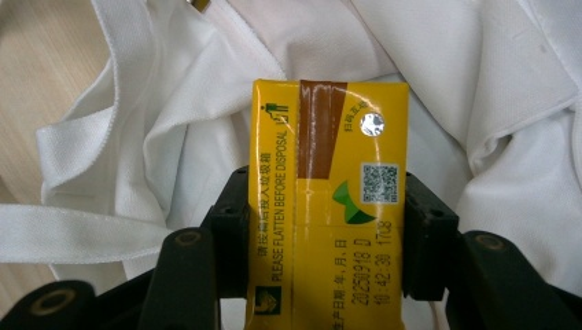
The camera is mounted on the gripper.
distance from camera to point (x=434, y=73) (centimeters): 17
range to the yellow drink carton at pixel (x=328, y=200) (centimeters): 7
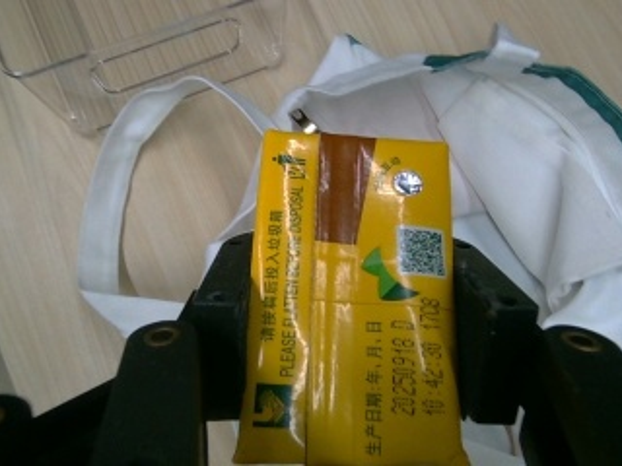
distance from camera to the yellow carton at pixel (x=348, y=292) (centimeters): 8
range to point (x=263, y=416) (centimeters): 7
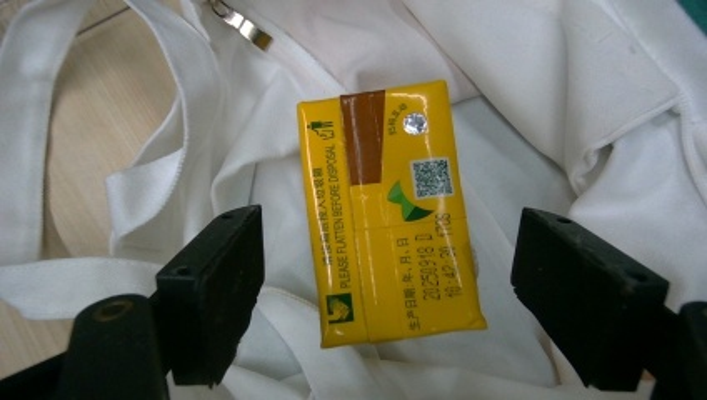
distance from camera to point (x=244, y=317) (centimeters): 8
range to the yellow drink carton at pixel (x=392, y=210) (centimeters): 9
